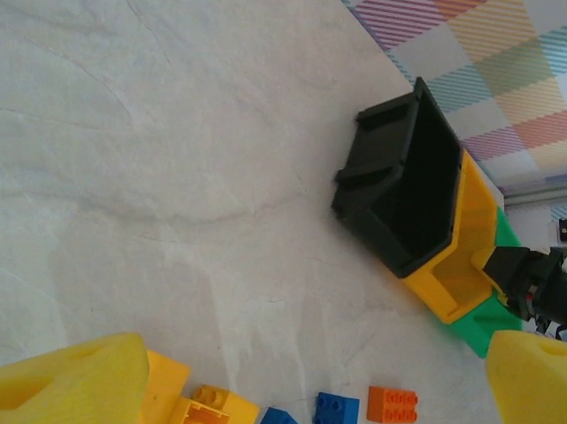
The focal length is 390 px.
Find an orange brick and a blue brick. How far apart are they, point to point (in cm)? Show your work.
Orange brick: at (391, 406), depth ≈ 39.0 cm
Blue brick: at (335, 417), depth ≈ 32.3 cm
Gap across the image ≈ 6.5 cm
Depth gap = 39.0 - 32.3 = 6.7 cm
Straight-line distance = sqrt(gap across the image^2 + depth gap^2) = sqrt(6.5^2 + 6.7^2) = 9.3 cm
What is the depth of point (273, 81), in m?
0.365
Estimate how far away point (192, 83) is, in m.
0.297
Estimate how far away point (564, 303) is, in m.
0.414
